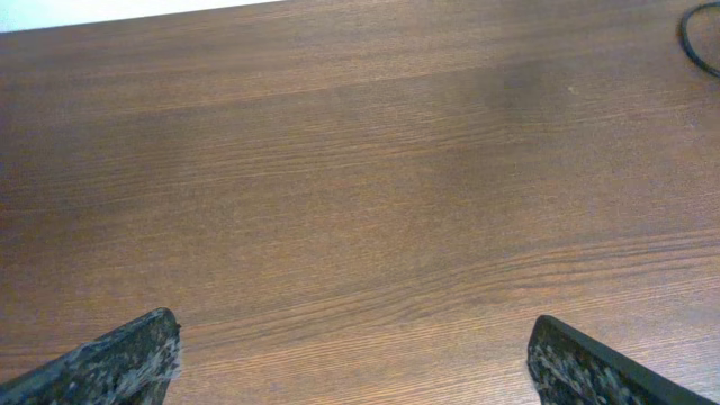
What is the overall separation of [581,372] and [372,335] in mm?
287

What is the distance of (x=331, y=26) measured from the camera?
0.472m

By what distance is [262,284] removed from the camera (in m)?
0.361

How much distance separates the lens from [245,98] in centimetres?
43.4

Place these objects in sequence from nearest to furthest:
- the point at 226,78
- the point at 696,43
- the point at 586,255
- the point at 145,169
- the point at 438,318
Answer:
the point at 438,318 < the point at 586,255 < the point at 145,169 < the point at 226,78 < the point at 696,43

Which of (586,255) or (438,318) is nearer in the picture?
(438,318)

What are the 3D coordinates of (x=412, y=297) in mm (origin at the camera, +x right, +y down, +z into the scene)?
(50, 93, 359)

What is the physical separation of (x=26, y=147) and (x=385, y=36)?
1.443ft

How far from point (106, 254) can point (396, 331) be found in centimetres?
30.2

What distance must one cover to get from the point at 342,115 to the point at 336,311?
22.0cm

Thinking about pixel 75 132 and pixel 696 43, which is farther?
pixel 696 43

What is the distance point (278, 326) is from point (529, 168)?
0.316 meters

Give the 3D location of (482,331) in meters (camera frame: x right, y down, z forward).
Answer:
(0.116, 0.123, 0.350)

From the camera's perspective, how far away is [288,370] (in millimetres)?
335

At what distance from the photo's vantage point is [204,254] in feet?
1.215

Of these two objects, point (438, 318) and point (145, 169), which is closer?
point (438, 318)

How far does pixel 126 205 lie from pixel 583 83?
1.805ft

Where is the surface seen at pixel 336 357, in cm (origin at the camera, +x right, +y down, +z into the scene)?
(-2.2, 14.3, 34.0)

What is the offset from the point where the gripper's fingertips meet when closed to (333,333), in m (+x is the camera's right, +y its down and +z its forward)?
(-0.025, 0.090, 0.251)

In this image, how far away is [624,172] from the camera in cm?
40.9

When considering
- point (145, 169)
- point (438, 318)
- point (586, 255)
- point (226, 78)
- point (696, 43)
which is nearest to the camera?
point (438, 318)

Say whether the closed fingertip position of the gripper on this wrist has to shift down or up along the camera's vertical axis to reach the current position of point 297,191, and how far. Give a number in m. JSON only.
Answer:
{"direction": "up", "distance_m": 0.046}

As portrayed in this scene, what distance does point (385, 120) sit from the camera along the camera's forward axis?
426mm

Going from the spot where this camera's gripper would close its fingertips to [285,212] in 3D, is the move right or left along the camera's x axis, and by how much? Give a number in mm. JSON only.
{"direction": "left", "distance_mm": 79}

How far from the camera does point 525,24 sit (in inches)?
18.85

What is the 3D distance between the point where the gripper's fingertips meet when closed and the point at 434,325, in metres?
0.278

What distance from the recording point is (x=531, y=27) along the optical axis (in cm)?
47.7
